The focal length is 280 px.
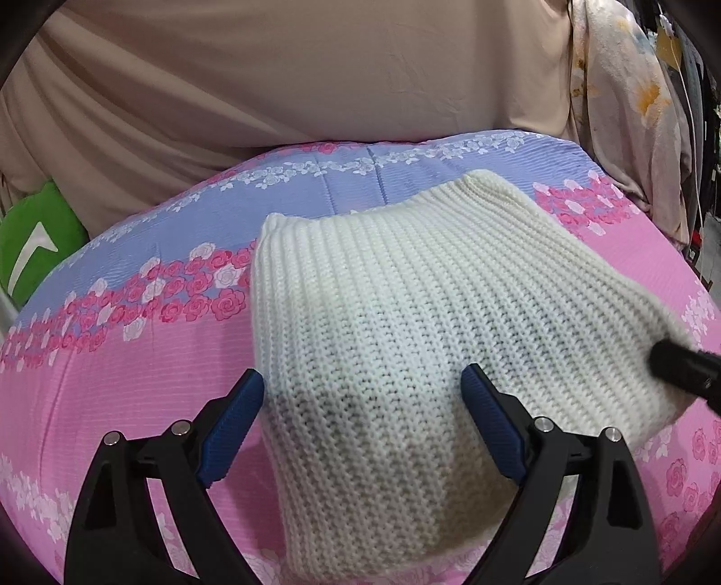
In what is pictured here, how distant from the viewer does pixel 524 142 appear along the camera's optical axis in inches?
14.96

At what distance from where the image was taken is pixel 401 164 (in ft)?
1.232

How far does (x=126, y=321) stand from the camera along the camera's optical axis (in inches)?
9.07

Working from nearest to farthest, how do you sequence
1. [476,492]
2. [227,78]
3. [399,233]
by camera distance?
[476,492] < [399,233] < [227,78]

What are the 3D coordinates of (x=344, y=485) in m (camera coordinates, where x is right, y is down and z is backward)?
(-0.005, 0.075, -0.096)

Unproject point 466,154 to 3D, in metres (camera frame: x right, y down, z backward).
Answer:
(0.179, -0.237, -0.383)

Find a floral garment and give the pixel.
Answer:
(631, 112)

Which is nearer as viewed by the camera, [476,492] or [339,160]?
[476,492]

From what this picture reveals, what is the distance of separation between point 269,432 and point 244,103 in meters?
0.480

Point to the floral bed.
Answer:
(112, 405)

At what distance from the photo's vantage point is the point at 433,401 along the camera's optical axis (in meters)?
0.111

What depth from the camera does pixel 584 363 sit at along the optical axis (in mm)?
99

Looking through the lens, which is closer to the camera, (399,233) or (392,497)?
(392,497)

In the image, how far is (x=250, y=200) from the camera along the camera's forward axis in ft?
1.129

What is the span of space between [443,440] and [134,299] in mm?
336

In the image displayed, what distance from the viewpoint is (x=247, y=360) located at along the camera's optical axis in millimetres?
192

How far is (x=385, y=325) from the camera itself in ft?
0.447

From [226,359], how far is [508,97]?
0.628 m

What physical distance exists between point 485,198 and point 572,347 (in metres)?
0.137
